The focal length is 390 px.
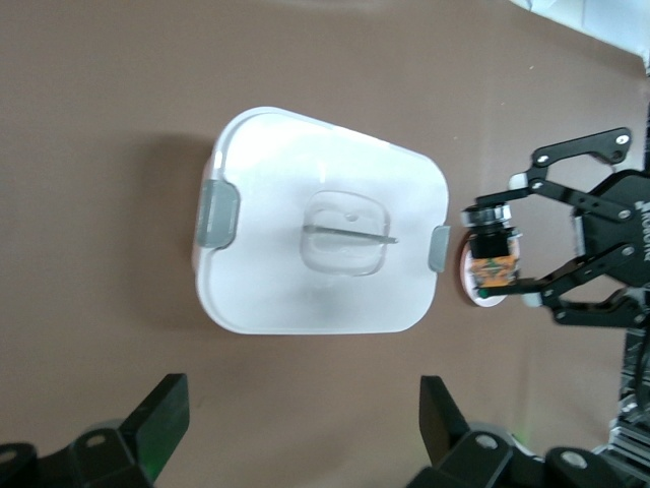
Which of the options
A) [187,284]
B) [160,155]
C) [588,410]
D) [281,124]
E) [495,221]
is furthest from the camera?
[588,410]

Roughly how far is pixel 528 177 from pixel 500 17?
638 mm

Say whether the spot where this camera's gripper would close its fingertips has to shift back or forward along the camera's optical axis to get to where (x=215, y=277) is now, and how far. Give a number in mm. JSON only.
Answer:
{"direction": "forward", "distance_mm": 218}

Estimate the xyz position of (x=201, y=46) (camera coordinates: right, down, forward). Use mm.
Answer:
(-161, -257, 498)

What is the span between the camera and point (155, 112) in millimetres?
479

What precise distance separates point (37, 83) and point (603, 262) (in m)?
0.58

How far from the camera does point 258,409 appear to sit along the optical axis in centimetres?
59.4

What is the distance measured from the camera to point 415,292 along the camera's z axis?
1.764ft

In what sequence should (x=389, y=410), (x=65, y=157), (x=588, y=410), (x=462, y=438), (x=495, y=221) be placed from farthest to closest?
1. (x=588, y=410)
2. (x=389, y=410)
3. (x=65, y=157)
4. (x=495, y=221)
5. (x=462, y=438)

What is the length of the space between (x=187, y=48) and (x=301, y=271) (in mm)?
318

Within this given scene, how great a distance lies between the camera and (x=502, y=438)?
0.11 meters

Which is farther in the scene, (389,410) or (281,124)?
(389,410)

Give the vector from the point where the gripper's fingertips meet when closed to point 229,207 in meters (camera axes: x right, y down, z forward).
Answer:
(-0.085, -0.101, 0.215)

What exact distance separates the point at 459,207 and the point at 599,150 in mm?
465

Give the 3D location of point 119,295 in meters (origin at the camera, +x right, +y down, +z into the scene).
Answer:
(-0.255, 0.057, 0.478)

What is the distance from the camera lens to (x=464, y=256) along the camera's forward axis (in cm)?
80.6

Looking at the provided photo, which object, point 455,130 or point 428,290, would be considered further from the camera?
point 455,130

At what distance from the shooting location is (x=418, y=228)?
52.4 centimetres

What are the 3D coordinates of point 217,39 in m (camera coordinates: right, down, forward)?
(-0.143, -0.271, 0.507)

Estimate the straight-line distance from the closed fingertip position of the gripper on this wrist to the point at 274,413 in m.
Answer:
0.49

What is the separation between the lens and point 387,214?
492 millimetres

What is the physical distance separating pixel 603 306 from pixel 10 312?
59.5 cm

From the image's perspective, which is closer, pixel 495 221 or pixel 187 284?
pixel 495 221

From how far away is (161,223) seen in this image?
495 millimetres

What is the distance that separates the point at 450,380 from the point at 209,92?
0.71m

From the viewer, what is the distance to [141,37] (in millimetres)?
462

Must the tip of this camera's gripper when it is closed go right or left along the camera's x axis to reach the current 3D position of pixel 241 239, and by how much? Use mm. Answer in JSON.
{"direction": "left", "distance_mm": 76}
